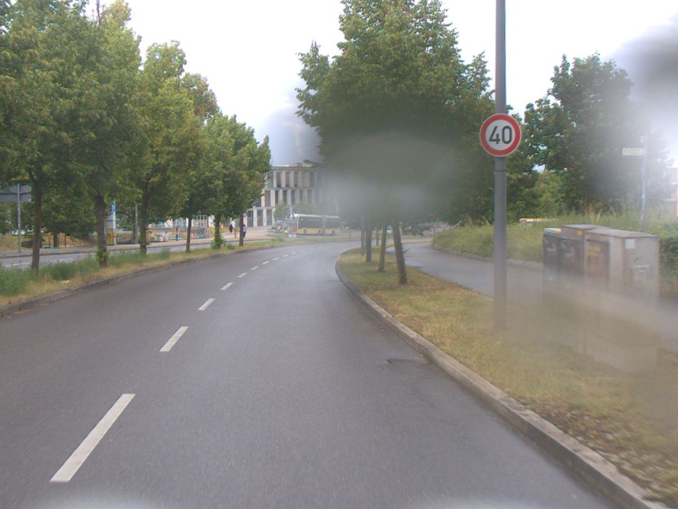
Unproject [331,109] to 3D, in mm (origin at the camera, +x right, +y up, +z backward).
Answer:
(-161, 3222, -21228)

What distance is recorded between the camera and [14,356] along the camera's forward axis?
10883 millimetres

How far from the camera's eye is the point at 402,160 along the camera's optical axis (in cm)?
2282

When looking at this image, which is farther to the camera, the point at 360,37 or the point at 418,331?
the point at 360,37

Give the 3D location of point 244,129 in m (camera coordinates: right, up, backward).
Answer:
(-6.07, 7.68, -58.30)

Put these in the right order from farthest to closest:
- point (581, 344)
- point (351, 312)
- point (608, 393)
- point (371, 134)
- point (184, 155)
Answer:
point (184, 155)
point (371, 134)
point (351, 312)
point (581, 344)
point (608, 393)

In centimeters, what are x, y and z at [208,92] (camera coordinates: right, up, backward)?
(-568, 670, -3917)

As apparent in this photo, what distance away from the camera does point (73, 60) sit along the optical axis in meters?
21.6

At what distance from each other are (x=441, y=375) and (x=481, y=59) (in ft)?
50.2

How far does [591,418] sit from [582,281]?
12.8 feet

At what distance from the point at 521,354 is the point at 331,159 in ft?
88.0

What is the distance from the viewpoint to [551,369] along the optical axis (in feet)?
32.6

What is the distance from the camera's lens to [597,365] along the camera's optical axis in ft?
32.7

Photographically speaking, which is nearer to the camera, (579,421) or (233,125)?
(579,421)

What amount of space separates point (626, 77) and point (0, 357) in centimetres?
3498

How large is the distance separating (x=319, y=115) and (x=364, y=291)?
419cm

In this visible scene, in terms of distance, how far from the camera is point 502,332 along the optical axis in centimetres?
1315

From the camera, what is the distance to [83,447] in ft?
20.9

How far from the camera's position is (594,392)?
27.5 ft

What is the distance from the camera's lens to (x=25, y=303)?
55.3 ft

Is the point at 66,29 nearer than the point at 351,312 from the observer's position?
No

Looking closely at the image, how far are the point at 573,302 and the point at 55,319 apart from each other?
8.56m

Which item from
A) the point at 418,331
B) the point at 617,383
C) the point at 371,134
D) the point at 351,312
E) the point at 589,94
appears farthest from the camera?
the point at 589,94
